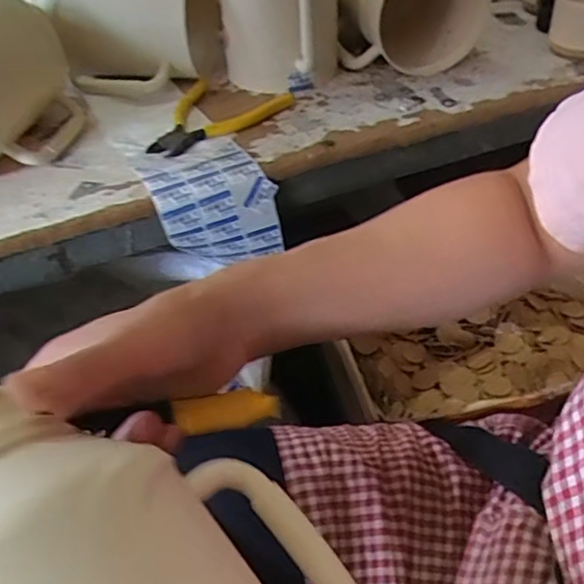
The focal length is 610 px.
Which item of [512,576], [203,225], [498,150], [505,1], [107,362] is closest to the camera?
[107,362]

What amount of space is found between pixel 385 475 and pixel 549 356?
1.231ft

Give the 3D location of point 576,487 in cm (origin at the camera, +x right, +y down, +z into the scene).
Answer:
(13.1, 9.0, 27.9)

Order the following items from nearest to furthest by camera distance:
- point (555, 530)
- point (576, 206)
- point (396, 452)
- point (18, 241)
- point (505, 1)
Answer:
1. point (555, 530)
2. point (576, 206)
3. point (396, 452)
4. point (18, 241)
5. point (505, 1)

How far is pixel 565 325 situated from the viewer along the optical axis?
0.756 meters

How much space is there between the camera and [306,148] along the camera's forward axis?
1.986 feet

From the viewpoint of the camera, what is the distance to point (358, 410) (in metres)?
0.780

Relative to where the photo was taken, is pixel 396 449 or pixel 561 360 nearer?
pixel 396 449

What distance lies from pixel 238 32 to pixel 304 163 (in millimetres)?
237

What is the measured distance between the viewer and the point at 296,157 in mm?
595

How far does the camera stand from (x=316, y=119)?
0.651 m

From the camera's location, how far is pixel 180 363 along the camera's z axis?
287mm

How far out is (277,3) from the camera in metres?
0.695

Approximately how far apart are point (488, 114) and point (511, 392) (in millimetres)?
307

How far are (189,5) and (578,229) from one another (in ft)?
1.792

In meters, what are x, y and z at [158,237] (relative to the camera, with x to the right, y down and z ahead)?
(-0.125, -0.051, 0.568)

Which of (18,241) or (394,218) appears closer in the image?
(394,218)

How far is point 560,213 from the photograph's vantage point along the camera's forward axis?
329 millimetres

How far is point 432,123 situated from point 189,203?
0.892 ft

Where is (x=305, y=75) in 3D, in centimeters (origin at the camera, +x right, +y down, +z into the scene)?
(1.5, -24.3, 68.2)

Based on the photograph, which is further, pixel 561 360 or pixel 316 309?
pixel 561 360

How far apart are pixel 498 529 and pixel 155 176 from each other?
16.11 inches

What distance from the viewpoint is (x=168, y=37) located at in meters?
0.777
